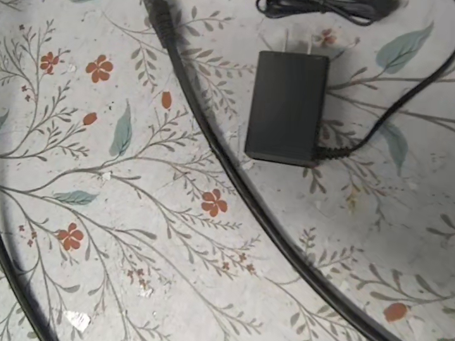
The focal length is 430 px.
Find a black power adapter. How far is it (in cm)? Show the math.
Location: (290, 74)
Endpoints: (279, 162), (294, 53)
Span in pixels = sqrt((294 - 279)^2 + (162 - 53)^2) = 110 px
Real span ≈ 5.1 cm
Depth = focal length * real span / span in pixels = 430 * 5.1 / 110 = 19.9 cm
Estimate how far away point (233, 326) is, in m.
0.223
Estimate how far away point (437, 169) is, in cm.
20.8
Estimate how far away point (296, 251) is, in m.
0.220
